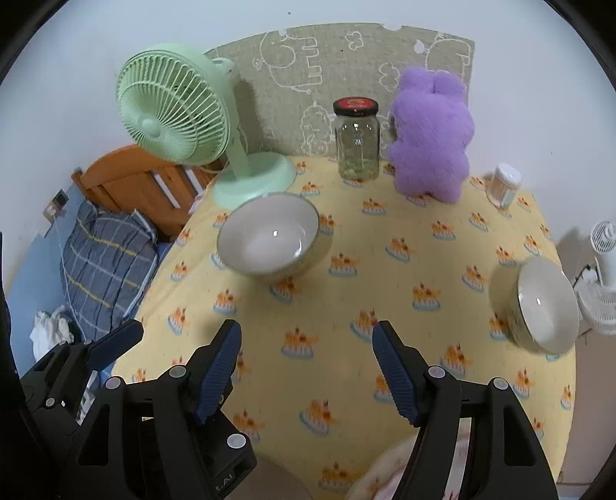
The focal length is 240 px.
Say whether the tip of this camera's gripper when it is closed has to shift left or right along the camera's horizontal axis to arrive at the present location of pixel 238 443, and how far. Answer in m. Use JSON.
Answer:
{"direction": "left", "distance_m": 0.023}

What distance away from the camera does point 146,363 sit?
26.7 cm

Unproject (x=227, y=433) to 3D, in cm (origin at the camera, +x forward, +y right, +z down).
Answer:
(6.3, -2.7, 5.9)

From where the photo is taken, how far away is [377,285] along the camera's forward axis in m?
0.287

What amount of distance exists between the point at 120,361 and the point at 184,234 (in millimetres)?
257

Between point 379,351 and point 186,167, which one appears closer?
point 379,351

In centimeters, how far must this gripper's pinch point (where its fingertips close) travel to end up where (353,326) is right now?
14.8

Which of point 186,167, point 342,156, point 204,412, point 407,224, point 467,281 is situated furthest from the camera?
point 186,167

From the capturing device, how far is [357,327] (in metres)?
0.261

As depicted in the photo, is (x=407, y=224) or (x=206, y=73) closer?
(x=206, y=73)

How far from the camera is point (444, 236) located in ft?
1.009

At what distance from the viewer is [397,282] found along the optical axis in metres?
0.283

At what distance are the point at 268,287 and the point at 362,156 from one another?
0.823 ft

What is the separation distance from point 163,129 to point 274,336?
0.988 feet

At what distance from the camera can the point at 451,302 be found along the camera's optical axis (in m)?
0.254

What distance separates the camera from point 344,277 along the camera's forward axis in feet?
0.985

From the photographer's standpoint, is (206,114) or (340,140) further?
(340,140)

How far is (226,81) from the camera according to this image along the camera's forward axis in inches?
8.13

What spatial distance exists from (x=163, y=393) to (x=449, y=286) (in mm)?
312

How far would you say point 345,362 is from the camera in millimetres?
241

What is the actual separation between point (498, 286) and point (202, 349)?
0.349 meters

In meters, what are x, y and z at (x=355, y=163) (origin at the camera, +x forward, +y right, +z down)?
(0.363, 0.081, -0.166)

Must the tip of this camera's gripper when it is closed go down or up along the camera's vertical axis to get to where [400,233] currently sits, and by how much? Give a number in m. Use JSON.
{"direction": "up", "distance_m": 0.080}

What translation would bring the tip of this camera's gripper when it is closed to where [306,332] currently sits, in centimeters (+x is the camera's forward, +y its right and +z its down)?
(13.9, -0.1, 4.3)

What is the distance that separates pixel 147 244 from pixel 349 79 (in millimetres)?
870

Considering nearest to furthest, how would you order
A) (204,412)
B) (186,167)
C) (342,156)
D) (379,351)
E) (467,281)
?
(204,412), (379,351), (467,281), (342,156), (186,167)

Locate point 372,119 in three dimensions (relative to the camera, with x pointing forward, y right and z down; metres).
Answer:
(0.303, 0.100, -0.219)
